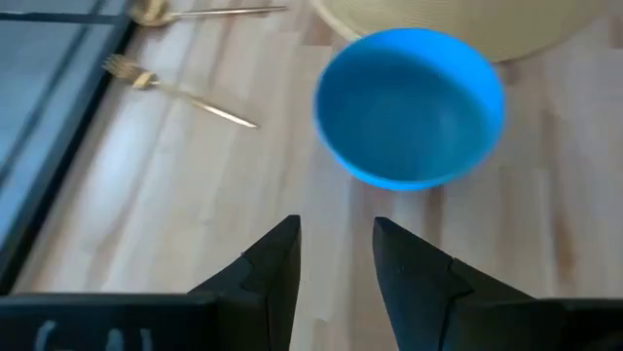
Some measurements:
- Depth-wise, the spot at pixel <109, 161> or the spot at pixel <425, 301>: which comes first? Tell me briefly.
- Going with the spot at pixel <425, 301>.
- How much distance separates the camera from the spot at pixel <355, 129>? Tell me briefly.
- Around 29.4 centimeters.
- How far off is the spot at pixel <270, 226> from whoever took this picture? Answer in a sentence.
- It's roughly 30.4 centimeters from the lens.
